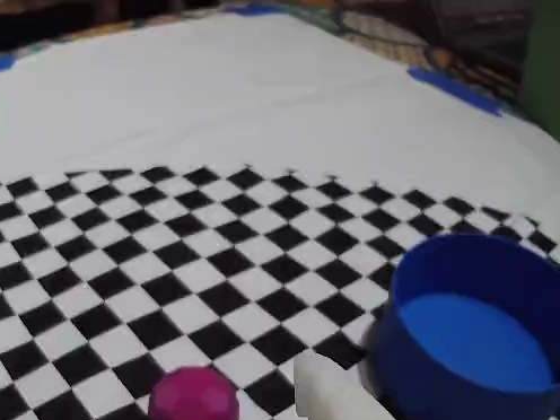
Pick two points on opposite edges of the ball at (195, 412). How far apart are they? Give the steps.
Physical size ≈ 3.3 cm
Edges: (148, 412), (238, 412)
Size in pixels = 238 − 148 = 90 px
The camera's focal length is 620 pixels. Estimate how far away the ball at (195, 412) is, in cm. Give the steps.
Distance from the camera = focal length × physical size / size in pixels = 620 × 3.3 / 90 = 22.7 cm
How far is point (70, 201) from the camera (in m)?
0.368
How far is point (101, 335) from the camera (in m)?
0.278
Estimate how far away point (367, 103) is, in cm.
51.4
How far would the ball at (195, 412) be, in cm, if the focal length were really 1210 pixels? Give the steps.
Distance from the camera = focal length × physical size / size in pixels = 1210 × 3.3 / 90 = 44.4 cm
